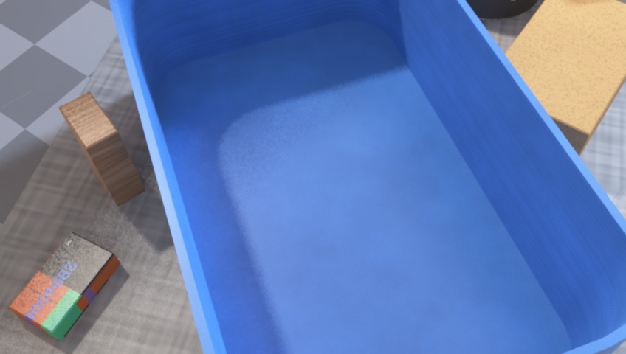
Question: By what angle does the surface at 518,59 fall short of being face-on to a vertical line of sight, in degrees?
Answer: About 0 degrees

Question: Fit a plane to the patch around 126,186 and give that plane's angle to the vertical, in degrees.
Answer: About 0 degrees

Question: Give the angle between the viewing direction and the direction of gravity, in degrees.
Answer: About 34 degrees

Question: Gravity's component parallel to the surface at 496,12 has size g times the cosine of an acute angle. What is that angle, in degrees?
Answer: About 0 degrees

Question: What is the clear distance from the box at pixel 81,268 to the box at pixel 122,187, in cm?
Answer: About 3.1 cm

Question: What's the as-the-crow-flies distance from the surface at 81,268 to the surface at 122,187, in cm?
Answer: About 5.5 cm

